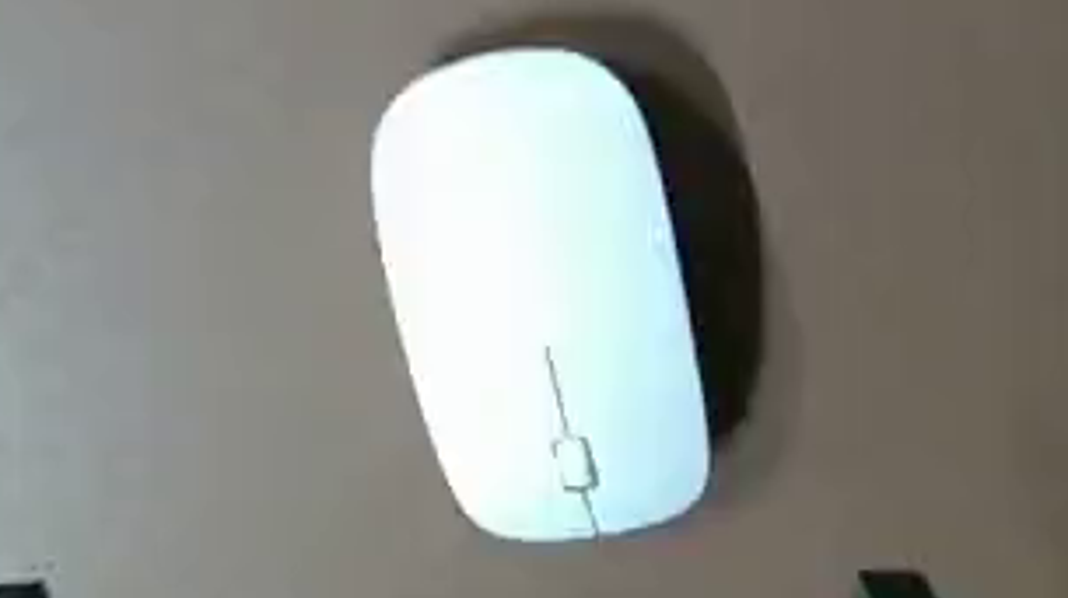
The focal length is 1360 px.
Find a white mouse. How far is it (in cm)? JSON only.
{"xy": [516, 169], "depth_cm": 26.4}
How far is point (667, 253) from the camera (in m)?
0.27
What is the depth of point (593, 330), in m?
0.27
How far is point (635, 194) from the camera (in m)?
0.27
